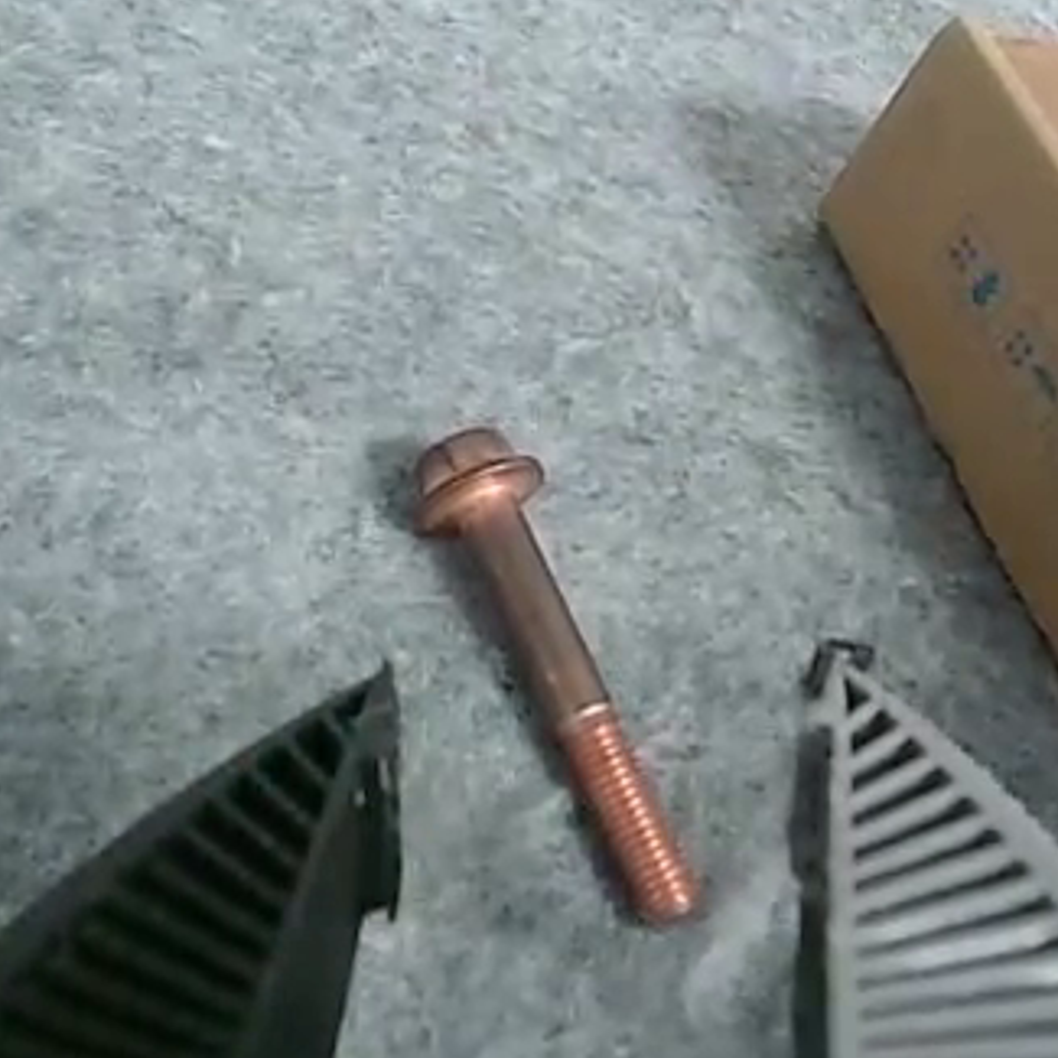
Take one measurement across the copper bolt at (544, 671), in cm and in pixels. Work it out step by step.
True span: about 7.7 cm
Edge pixels: (454, 433), (637, 917)
Span in pixels = sqrt((637 - 454)^2 + (917 - 433)^2) = 517 px
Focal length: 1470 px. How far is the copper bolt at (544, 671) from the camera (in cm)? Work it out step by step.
Depth = focal length * true span / span in pixels = 1470 * 7.7 / 517 = 21.9 cm
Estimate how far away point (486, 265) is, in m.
0.281
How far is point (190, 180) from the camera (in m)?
0.269
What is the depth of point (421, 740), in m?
0.211
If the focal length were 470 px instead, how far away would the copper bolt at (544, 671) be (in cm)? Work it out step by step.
Depth = focal length * true span / span in pixels = 470 * 7.7 / 517 = 7.0 cm
